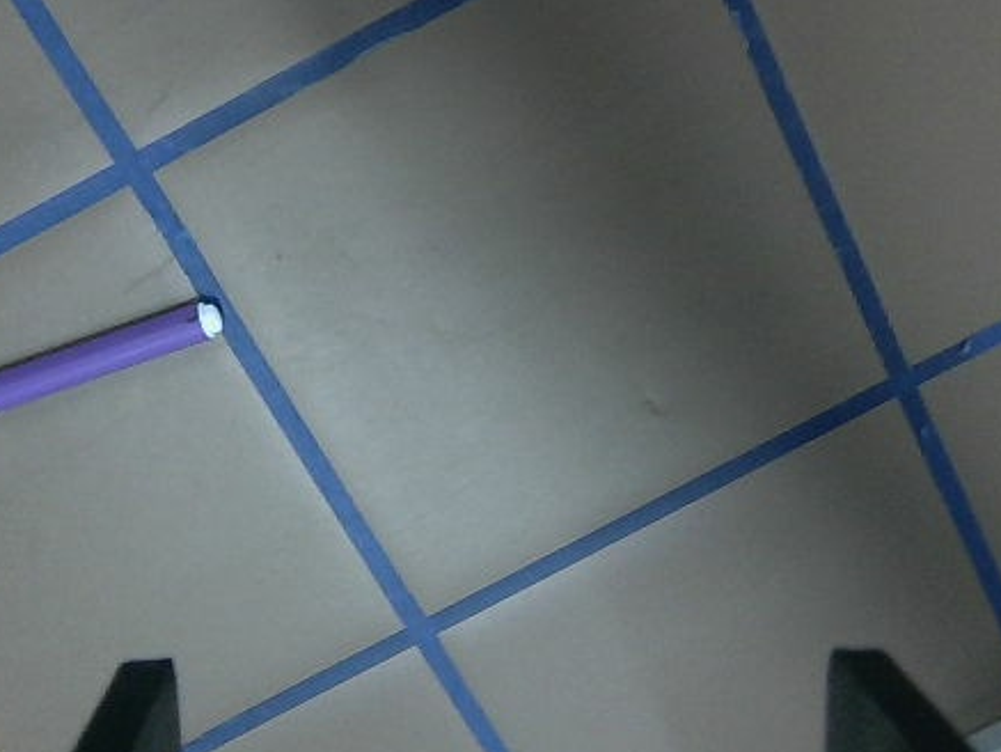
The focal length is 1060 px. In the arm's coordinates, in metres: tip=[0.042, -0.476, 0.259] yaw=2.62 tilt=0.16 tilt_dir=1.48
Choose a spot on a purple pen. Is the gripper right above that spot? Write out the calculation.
Purple pen: pixel (191, 324)
Where the gripper would land: (401, 261)
Gap right in the image ≈ -0.084 m
Gap up in the image ≈ -0.018 m
Image right, in the arm's axes = (cos(yaw), sin(yaw)) = (cos(2.62), sin(2.62)) = (-0.867, 0.498)
Image up, in the arm's axes = (-sin(yaw), cos(yaw)) = (-0.498, -0.867)
Move = gap right * image right + gap up * image up = -0.084 * (-0.867, 0.498) + (-0.018) * (-0.498, -0.867) = (0.082, -0.026) m
Goal = tip + move = (0.042, -0.476) + (0.082, -0.026) = (0.124, -0.502) m
Length of the move = sqrt(0.082^2 + (-0.026)^2) = 0.086 m
Lined up (within 0.02 m)? 0.086 >= 0.02, so no
